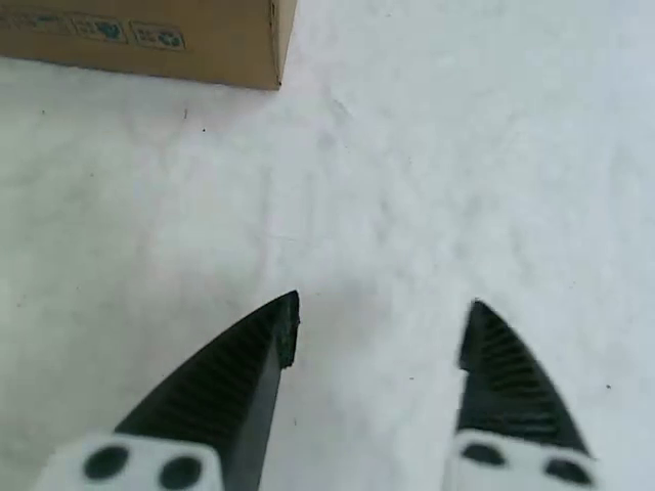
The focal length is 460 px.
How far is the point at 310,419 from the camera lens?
15.4 centimetres

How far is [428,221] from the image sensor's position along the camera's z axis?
0.182 m

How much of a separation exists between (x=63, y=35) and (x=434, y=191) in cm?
15.9

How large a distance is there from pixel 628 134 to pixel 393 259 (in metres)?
0.125

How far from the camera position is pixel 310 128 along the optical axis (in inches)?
7.63

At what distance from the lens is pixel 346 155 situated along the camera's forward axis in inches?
7.48

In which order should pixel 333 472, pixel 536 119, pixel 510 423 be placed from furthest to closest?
1. pixel 536 119
2. pixel 333 472
3. pixel 510 423

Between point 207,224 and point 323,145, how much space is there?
0.057 metres

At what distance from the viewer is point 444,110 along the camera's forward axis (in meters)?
0.202

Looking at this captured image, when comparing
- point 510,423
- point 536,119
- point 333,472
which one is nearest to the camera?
point 510,423

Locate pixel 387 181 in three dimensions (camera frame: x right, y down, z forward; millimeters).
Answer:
(21, -26, 186)

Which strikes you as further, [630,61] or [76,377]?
[630,61]

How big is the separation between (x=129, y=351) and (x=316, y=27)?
0.523 feet

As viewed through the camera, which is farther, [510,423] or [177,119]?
[177,119]

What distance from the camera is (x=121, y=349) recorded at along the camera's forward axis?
157 millimetres

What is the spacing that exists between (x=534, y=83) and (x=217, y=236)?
158mm

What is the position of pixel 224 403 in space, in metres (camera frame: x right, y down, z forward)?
(-0.022, 0.031, 0.092)

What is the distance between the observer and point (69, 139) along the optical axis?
0.178m

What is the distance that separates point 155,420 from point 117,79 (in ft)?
0.516

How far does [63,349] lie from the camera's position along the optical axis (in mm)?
156

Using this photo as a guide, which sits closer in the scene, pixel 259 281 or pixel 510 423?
pixel 510 423

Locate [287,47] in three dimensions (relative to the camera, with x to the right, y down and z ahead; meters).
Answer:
(-0.022, -0.087, 0.204)

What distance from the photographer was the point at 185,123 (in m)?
0.185
